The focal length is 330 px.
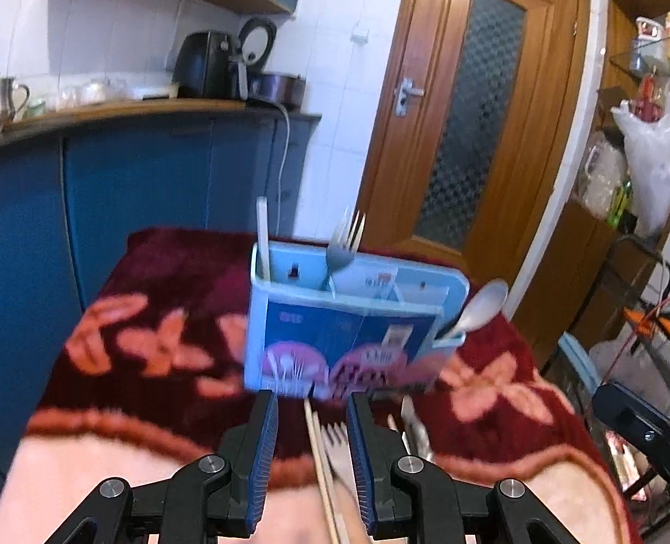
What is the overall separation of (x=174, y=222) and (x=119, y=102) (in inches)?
16.95

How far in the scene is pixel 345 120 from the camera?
1.461 metres

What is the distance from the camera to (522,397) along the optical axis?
321mm

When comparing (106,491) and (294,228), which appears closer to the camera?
(106,491)

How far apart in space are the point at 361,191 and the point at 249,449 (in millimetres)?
1541

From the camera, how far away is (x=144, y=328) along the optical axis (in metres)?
0.300

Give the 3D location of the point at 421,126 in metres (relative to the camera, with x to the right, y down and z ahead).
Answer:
(0.384, -0.650, 1.356)

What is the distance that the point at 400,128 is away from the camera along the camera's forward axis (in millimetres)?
1385

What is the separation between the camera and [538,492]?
21.4 cm

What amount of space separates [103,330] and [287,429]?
0.218 m

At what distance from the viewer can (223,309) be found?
1.166 feet

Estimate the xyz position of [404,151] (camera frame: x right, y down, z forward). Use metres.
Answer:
(0.316, -0.549, 1.423)

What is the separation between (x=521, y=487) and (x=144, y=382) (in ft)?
0.925

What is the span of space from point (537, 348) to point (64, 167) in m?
1.506

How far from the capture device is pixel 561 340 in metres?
0.569

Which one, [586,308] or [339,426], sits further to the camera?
[586,308]

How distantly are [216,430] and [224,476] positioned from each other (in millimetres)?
177

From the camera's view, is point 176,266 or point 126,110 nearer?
point 176,266

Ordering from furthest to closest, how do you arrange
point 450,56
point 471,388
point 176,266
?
point 450,56 > point 176,266 > point 471,388

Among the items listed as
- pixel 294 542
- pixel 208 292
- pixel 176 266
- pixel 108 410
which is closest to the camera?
pixel 294 542

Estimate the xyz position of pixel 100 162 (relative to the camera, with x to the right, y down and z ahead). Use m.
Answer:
(-0.442, -0.227, 0.505)

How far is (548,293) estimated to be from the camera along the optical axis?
1149 mm

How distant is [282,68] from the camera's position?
1415mm
